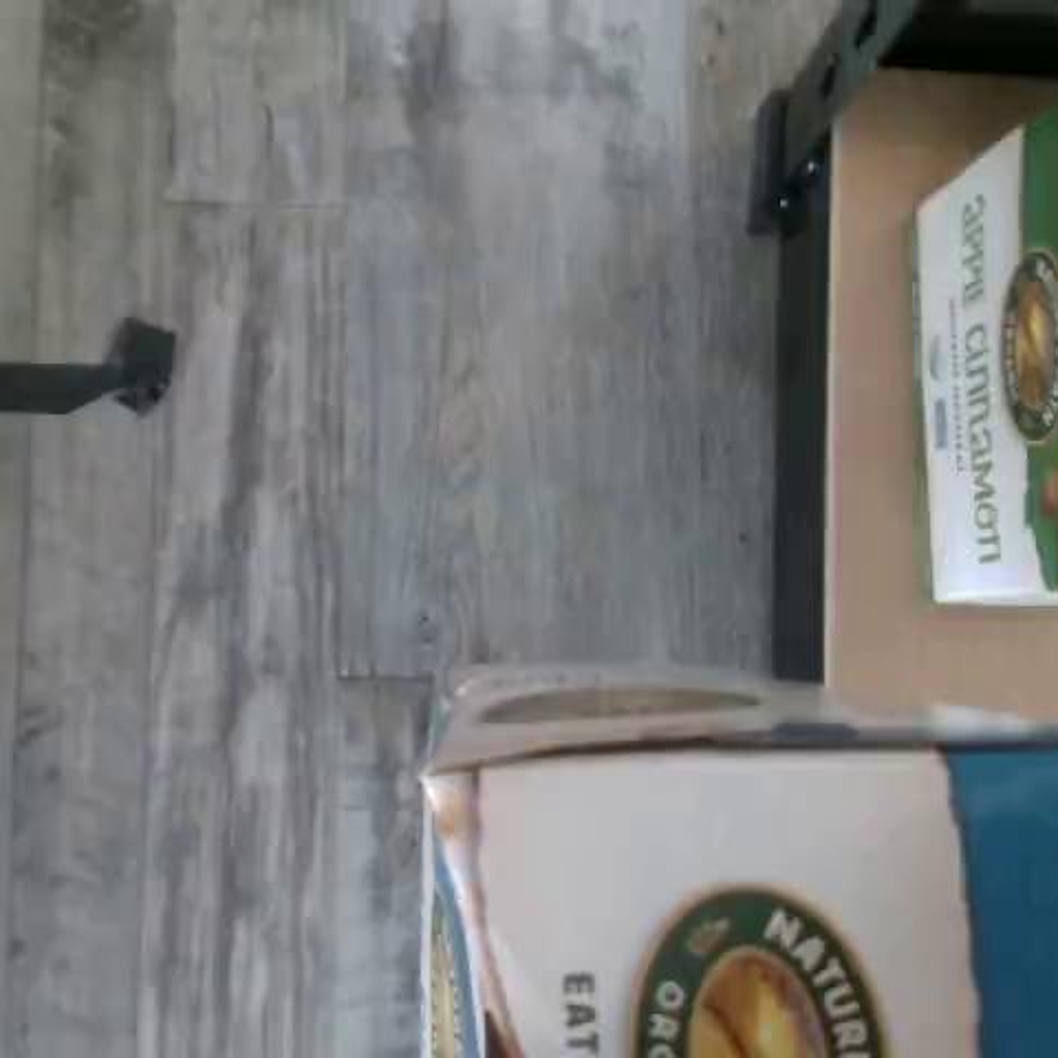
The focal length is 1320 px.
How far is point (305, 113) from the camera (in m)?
0.509
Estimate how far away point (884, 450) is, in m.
0.422
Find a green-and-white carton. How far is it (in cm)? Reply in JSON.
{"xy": [1039, 243], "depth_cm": 33.6}
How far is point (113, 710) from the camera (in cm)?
48.9
